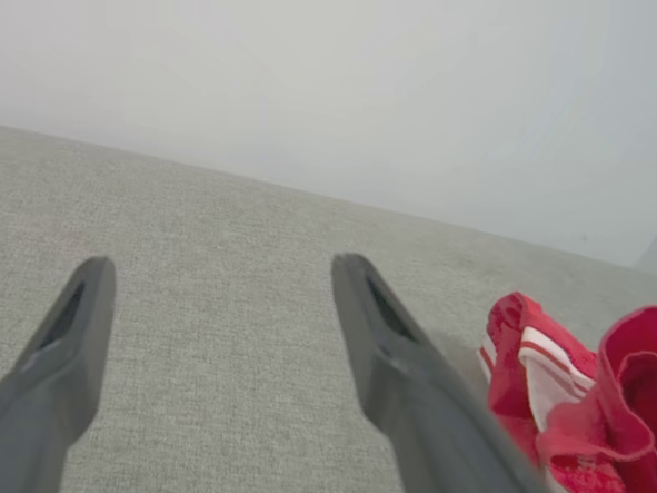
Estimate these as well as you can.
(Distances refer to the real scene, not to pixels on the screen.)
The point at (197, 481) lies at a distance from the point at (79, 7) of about 50 cm.
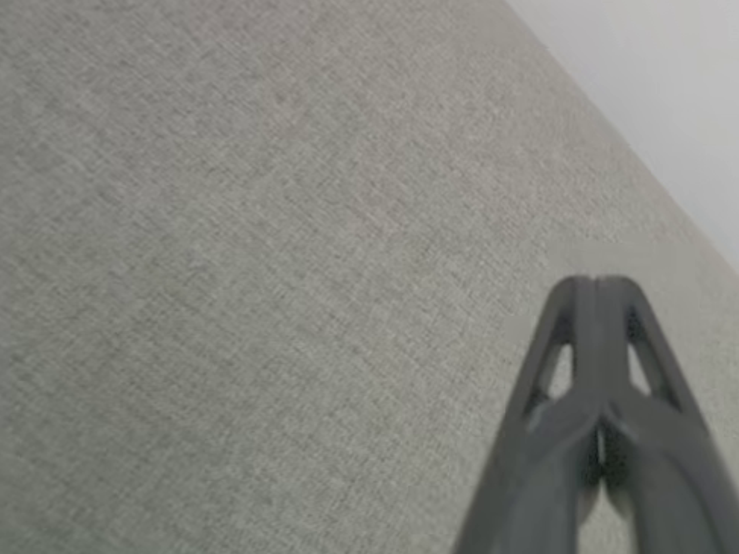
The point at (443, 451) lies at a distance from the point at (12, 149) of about 13 cm.
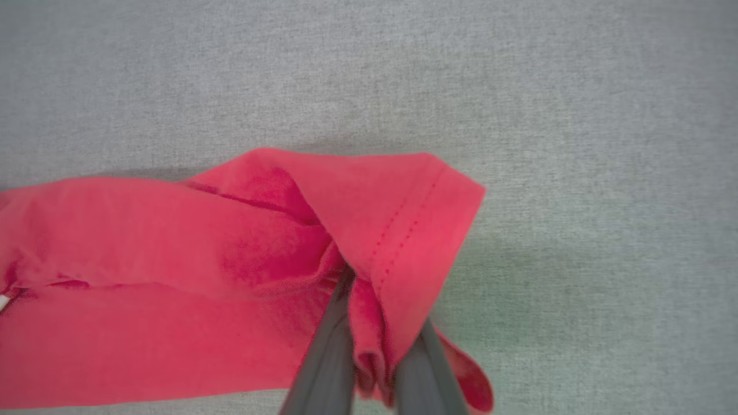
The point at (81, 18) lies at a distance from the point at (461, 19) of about 26 cm.
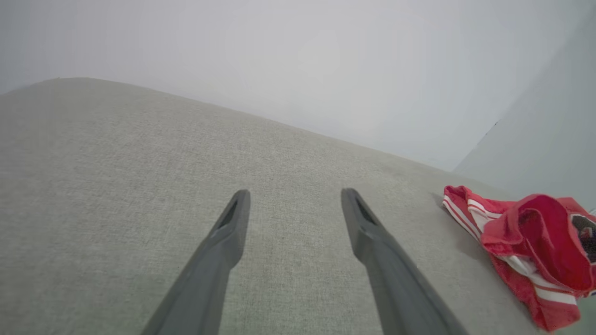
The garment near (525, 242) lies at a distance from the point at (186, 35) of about 64 cm.
